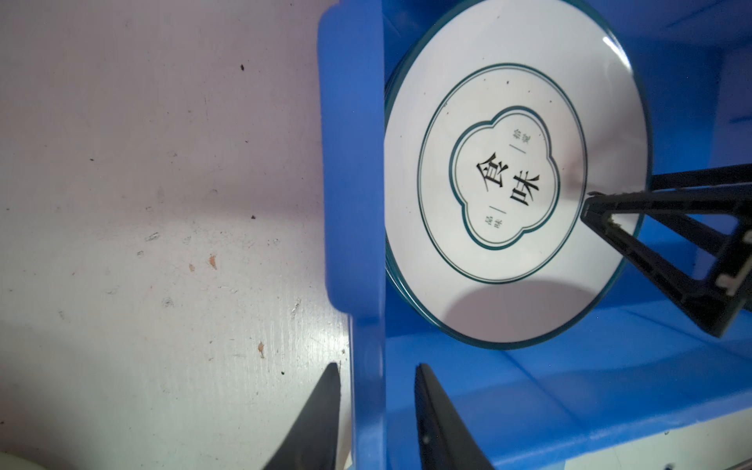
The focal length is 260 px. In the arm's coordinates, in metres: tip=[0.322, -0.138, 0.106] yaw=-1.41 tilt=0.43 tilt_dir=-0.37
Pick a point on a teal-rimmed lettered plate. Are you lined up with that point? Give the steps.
Teal-rimmed lettered plate: at (518, 123)
Going straight down, the gripper lands at: (375, 382)
Gap right in the picture ~ 0.109 m
Gap up in the picture ~ 0.108 m
Picture right, in the arm's axes = (cos(yaw), sin(yaw)) = (cos(-1.41), sin(-1.41)) = (0.160, -0.987)
Picture up, in the arm's axes = (-sin(yaw), cos(yaw)) = (0.987, 0.160)
Move = gap right * picture right + gap up * picture up = 0.109 * (0.160, -0.987) + 0.108 * (0.987, 0.160) = (0.124, -0.090) m
New position = tip + move = (0.322, -0.138) + (0.124, -0.090) = (0.446, -0.228) m
Distance to move = sqrt(0.124**2 + (-0.090)**2) = 0.153 m
Lined up (within 0.02 m)? 0.153 >= 0.02, so no
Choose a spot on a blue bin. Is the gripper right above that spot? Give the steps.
Blue bin: at (633, 376)
Going straight down, the gripper lands at: (375, 382)
Gap right in the picture ~ 0.158 m
Gap up in the picture ~ -0.034 m (as if seen from straight overhead; perspective puts the point's pixel above the landing spot)
Picture right, in the arm's axes = (cos(yaw), sin(yaw)) = (cos(-1.41), sin(-1.41)) = (0.160, -0.987)
Picture up, in the arm's axes = (-sin(yaw), cos(yaw)) = (0.987, 0.160)
Move = gap right * picture right + gap up * picture up = 0.158 * (0.160, -0.987) + (-0.034) * (0.987, 0.160) = (-0.008, -0.161) m
New position = tip + move = (0.322, -0.138) + (-0.008, -0.161) = (0.314, -0.299) m
Distance to move = sqrt((-0.008)**2 + (-0.161)**2) = 0.161 m
Lined up (within 0.02 m)? 0.161 >= 0.02, so no
